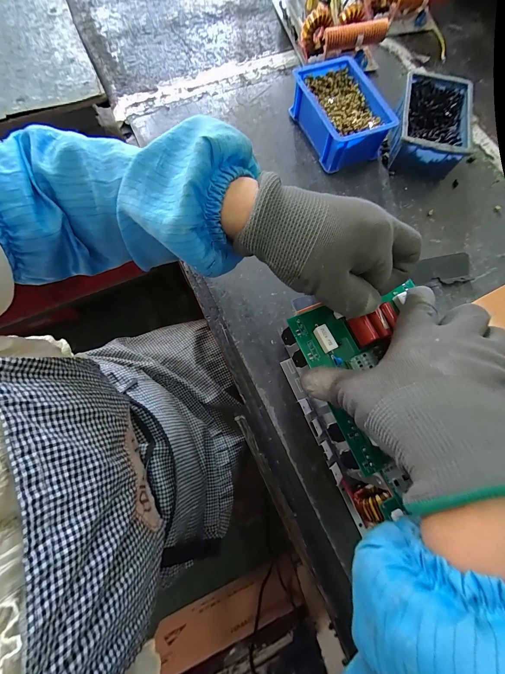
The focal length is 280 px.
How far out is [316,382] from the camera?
8.48 inches

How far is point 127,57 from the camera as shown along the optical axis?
0.45 m

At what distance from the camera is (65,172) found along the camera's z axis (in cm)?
20.3

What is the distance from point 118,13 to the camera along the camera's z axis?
0.48 m

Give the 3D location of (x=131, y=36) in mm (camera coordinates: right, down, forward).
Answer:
(-203, -503, 469)

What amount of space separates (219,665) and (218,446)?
1.881 feet

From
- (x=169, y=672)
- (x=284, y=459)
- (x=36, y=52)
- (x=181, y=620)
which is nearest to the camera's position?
(x=284, y=459)

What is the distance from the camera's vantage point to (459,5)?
0.57 m

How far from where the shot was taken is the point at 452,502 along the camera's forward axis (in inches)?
4.51

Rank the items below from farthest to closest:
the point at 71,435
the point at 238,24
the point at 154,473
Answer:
the point at 238,24
the point at 154,473
the point at 71,435

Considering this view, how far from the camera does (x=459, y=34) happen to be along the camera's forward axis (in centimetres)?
54.2

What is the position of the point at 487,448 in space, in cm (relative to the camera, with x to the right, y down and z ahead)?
(10.0, 4.7, 11.8)

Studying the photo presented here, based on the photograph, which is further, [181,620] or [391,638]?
[181,620]

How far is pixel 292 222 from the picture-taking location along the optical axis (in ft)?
0.57

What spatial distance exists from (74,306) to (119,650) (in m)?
0.93

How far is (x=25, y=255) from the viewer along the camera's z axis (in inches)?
8.23

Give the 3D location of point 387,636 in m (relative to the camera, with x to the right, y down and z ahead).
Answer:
(0.053, 0.117, 0.109)

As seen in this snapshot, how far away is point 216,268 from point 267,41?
1.822 ft

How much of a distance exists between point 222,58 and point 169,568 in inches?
30.53

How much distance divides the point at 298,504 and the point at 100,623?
184 millimetres

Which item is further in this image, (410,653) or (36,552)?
(36,552)

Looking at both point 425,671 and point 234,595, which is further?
point 234,595

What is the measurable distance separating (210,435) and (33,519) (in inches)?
12.93
